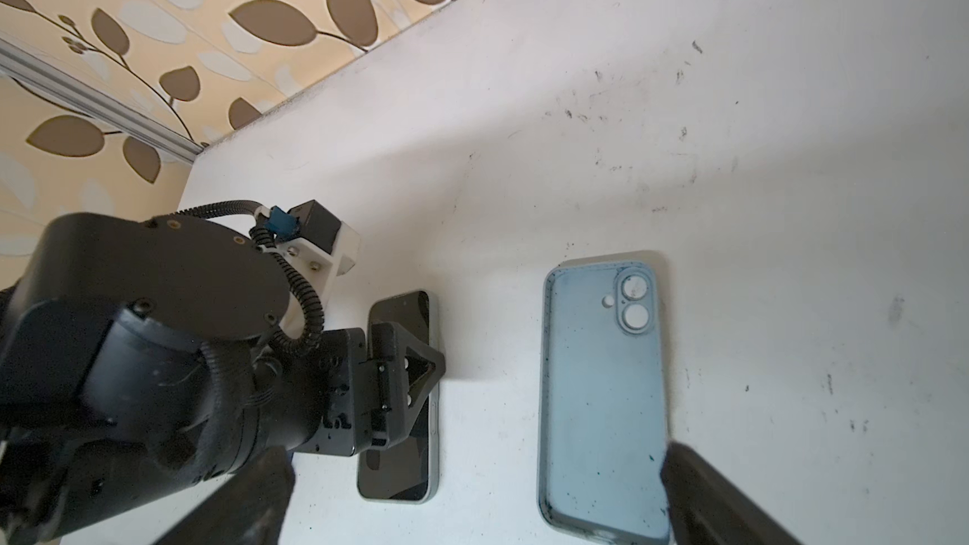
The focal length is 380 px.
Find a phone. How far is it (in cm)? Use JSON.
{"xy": [397, 471], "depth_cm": 28.6}
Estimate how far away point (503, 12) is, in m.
0.406
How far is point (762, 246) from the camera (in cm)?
21.4
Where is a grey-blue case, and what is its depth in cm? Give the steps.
Location: (602, 499)
Opposite edges: (540, 411), (665, 406)
Apparent size = √((665 − 540)² + (411 − 406)²) = 125 px
Actual size ≈ 7.3 cm
Distance = focal length × actual size / apparent size = 380 × 7.3 / 125 = 22.2 cm
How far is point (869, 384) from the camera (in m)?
0.174
